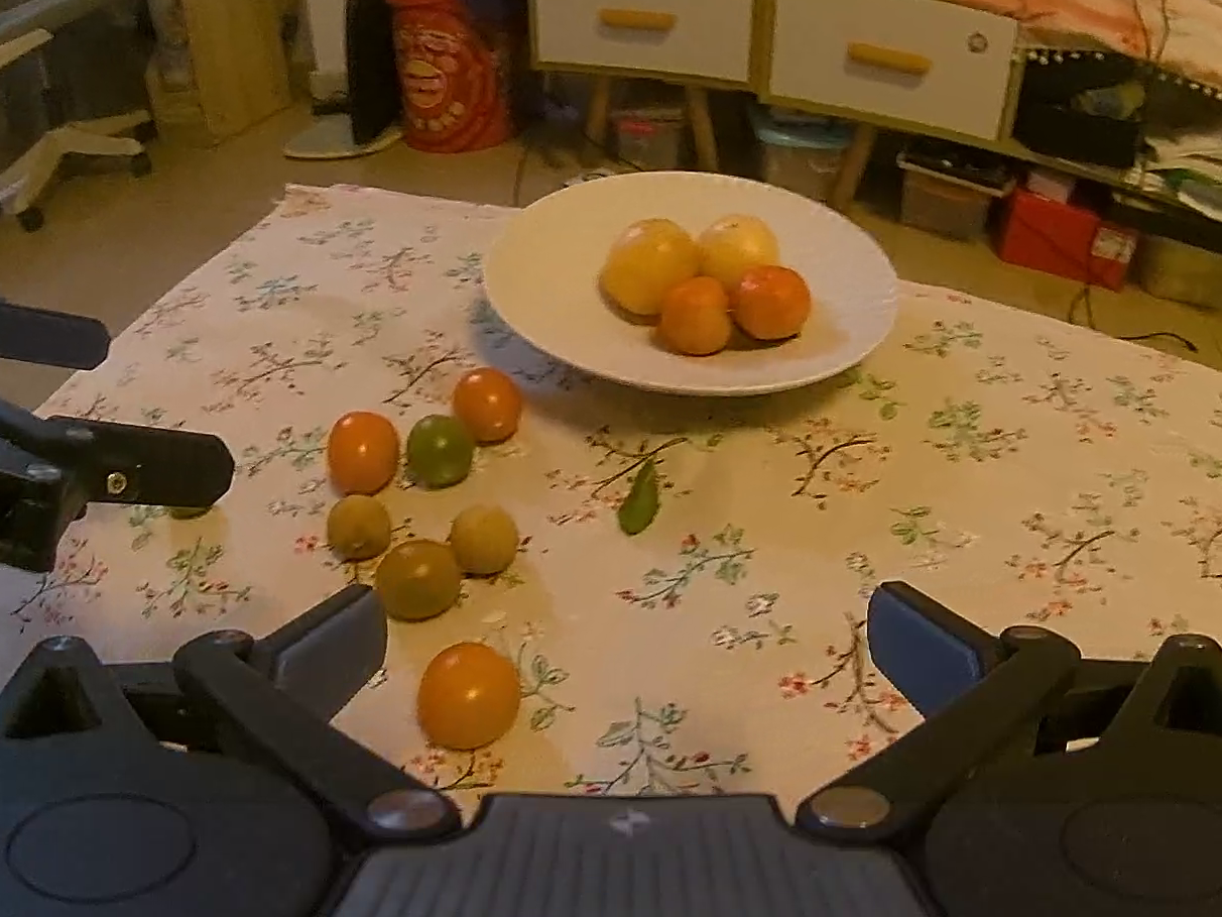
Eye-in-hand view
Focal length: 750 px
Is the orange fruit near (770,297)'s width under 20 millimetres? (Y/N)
N
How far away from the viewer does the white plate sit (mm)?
389
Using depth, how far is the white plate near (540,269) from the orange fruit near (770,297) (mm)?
123
